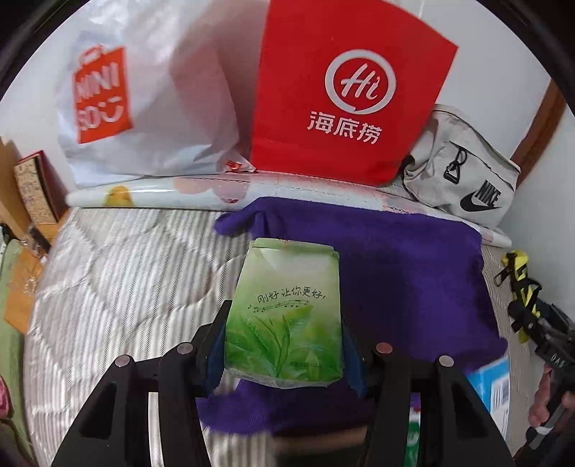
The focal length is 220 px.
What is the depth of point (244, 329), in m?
0.09
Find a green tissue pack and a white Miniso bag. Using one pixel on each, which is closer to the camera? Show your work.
Green tissue pack: at (284, 320), depth ~ 9.7 cm
White Miniso bag: at (144, 101), depth ~ 13.2 cm
Compare the depths: 9.7 < 13.2
Closer: green tissue pack
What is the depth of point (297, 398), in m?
0.13
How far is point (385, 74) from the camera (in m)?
0.17
